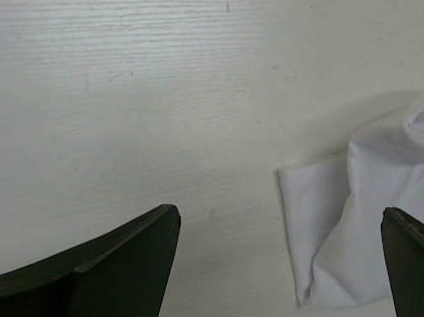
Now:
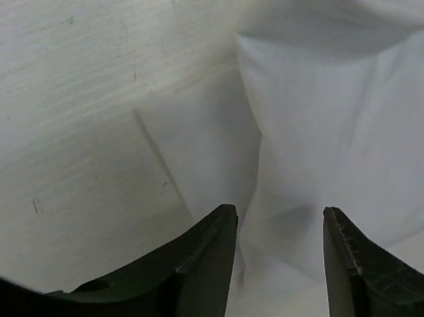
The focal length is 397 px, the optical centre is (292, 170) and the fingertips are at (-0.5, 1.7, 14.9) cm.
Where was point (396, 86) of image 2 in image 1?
[422, 186]
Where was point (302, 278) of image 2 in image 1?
[346, 298]
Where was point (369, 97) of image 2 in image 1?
[406, 188]
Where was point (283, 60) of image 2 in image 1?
[367, 159]
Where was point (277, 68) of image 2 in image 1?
[364, 162]
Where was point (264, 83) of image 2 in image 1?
[357, 167]
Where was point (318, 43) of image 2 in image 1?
[385, 154]
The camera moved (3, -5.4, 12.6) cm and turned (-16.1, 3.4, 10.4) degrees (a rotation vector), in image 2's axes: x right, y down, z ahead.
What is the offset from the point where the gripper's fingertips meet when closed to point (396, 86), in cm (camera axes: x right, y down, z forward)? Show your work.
Same point in image 1: (422, 186)
Lens distortion: small
Without the rotation = (422, 186) rotated by (16.1, -3.4, -10.4) degrees = (391, 51)
Parallax in y = 51 - 86 = -35 px
Pixels from centre = 51 - 170 = -119 px
Depth = (focal length × move down - pixels from centre × move ahead) / parallax = (397 × (-5.4) - (-119) × 12.6) / (-35) = (-2143.8 - (-1499.4)) / (-35) = -644.4 / (-35) = 18.4 cm
Right of the camera = (x - centre x) × depth / focal length = (396 - 292) × 18.4 / 397 = 4.8 cm
Down from the camera = (y - centre y) × depth / focal length = (86 - 170) × 18.4 / 397 = -3.9 cm
Offset = (right, down, depth) - fingertips = (4.8, -3.9, 18.4) - (-0.5, 1.7, 14.9) = (5.3, -5.6, 3.5) cm
Between the fingers? no
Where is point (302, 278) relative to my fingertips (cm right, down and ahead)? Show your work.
Same point in image 1: (346, 298)
Lens distortion: small
Without the rotation = (346, 298) rotated by (16.1, -3.4, -10.4) degrees = (331, 173)
Parallax in y = 173 - 278 = -105 px
Pixels from centre = 173 - 170 = 3 px
Depth = (focal length × move down - pixels from centre × move ahead) / parallax = (397 × (-5.4) - 3 × 12.6) / (-105) = (-2143.8 - 37.8) / (-105) = -2181.6 / (-105) = 20.8 cm
Right of the camera = (x - centre x) × depth / focal length = (302 - 292) × 20.8 / 397 = 0.5 cm
Down from the camera = (y - centre y) × depth / focal length = (278 - 170) × 20.8 / 397 = 5.7 cm
Offset = (right, down, depth) - fingertips = (0.5, 5.7, 20.8) - (-0.5, 1.7, 14.9) = (1.0, 4.0, 5.9) cm
Between the fingers? no
